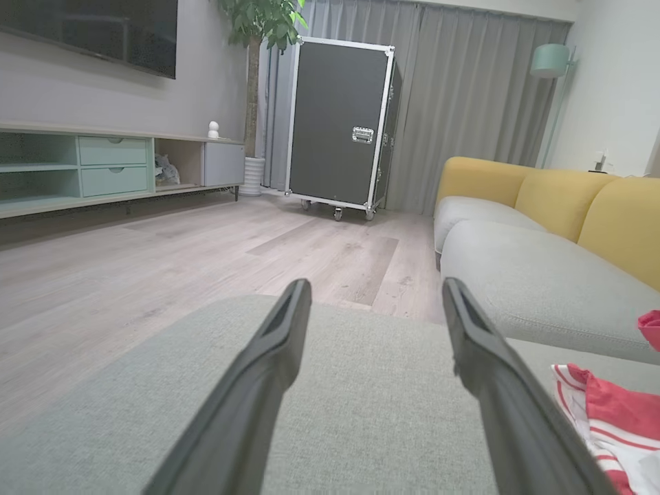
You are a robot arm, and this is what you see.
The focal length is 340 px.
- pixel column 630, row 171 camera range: 158 cm
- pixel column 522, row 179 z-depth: 247 cm
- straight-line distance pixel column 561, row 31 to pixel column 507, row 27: 51 cm
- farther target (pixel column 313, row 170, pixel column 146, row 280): Pixel column 313, row 170
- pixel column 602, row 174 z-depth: 146 cm
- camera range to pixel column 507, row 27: 304 cm
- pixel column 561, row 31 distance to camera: 292 cm
